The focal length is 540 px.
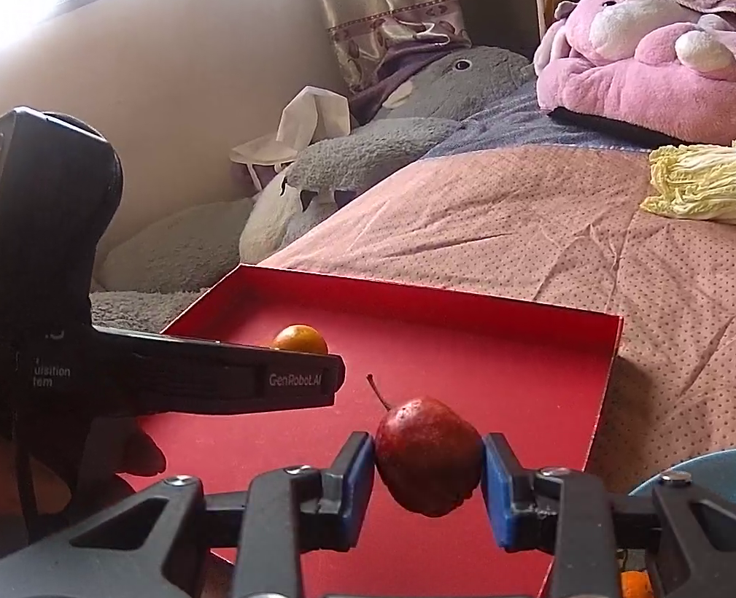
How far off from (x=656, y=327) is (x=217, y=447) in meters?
0.321

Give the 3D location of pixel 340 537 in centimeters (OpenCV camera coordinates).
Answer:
(-0.6, 4.4, 9.4)

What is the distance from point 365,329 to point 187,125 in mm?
1131

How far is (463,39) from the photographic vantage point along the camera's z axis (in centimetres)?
142.0

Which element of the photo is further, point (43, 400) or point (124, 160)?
point (124, 160)

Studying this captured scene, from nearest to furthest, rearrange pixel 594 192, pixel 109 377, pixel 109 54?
1. pixel 109 377
2. pixel 594 192
3. pixel 109 54

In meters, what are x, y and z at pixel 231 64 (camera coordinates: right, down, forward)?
(-0.389, -0.647, 1.386)

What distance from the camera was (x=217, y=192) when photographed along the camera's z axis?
144.0 centimetres

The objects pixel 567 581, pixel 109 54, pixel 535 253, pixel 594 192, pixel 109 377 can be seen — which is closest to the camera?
pixel 567 581

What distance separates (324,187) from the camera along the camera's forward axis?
0.991 meters

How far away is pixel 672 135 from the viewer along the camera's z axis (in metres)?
0.516

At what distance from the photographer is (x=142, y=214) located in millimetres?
1278

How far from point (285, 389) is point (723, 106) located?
1.780 feet

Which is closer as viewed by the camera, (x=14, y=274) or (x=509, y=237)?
(x=14, y=274)

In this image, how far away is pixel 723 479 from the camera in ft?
0.757

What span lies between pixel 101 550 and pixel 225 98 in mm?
1502

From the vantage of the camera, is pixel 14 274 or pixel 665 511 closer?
pixel 665 511

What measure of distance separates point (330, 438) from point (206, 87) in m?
1.272

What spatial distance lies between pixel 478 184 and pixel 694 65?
0.277 meters

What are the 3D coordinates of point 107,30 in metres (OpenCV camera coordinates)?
(-0.650, -0.652, 1.106)

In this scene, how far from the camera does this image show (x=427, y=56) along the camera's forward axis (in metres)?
1.399

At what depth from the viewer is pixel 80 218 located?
0.419 ft

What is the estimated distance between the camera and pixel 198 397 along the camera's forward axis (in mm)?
153
